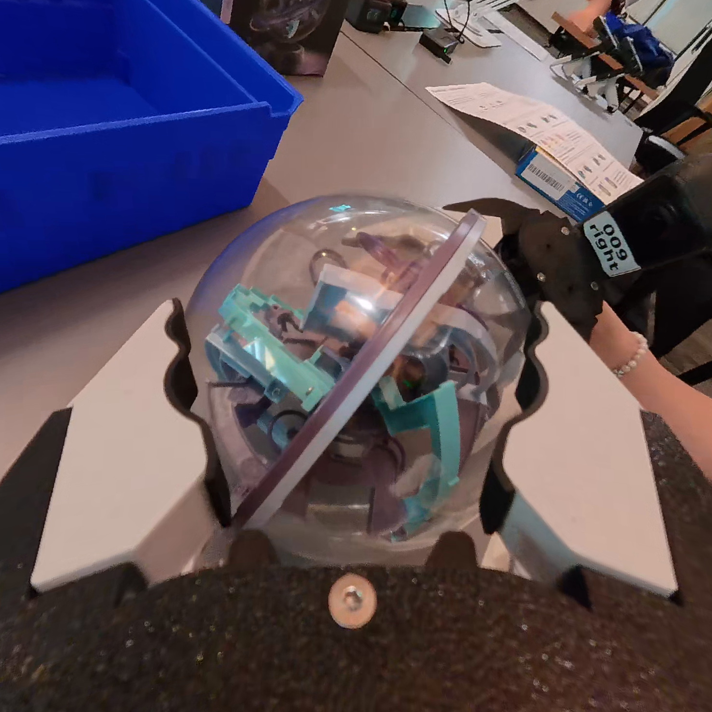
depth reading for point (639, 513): 6.6cm
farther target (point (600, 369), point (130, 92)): Point (130, 92)
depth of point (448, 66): 80.1cm
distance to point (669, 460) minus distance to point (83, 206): -13.1cm
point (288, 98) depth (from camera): 26.5cm
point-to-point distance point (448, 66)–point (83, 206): 87.6cm
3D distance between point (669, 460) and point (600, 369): 2.7cm
